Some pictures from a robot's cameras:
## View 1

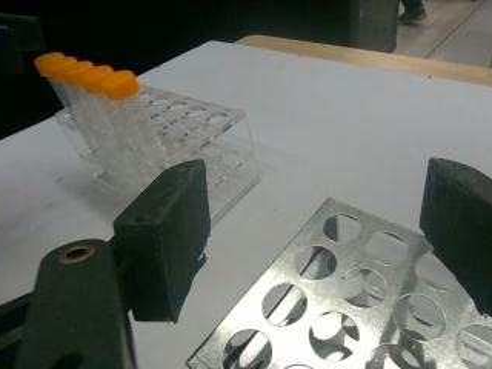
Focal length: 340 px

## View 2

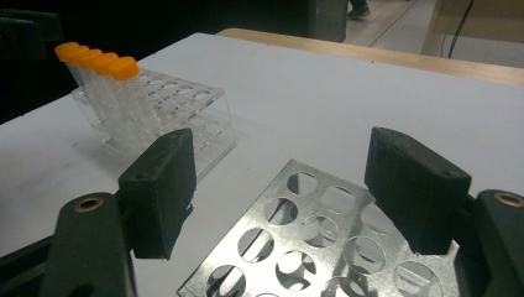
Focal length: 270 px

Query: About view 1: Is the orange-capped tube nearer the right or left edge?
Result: left
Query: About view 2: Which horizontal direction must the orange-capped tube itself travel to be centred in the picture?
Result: right
